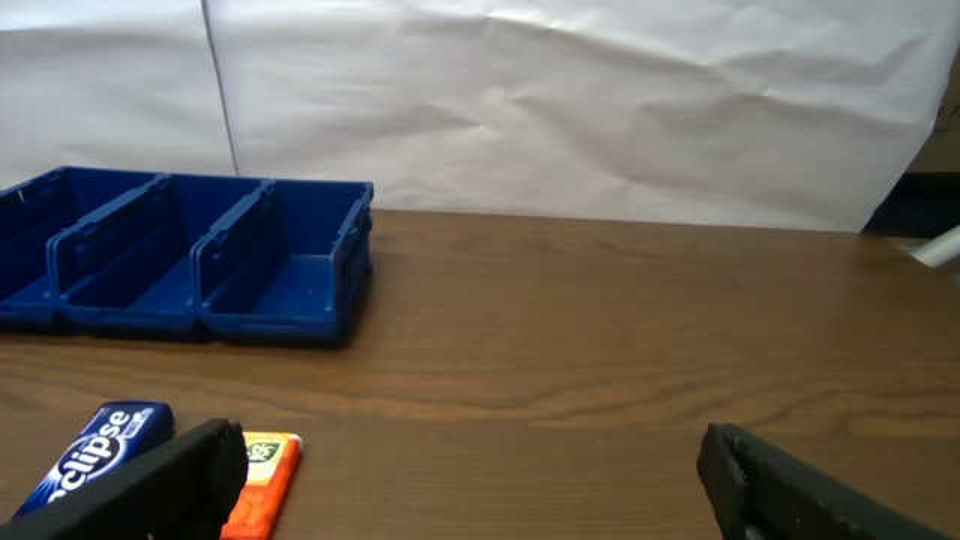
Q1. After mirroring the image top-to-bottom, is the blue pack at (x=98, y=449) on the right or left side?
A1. Left

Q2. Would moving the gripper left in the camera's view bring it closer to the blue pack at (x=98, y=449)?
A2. Yes

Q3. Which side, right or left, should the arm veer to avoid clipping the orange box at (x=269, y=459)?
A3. Right

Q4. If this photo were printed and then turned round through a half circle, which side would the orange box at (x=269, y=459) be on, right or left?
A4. Right

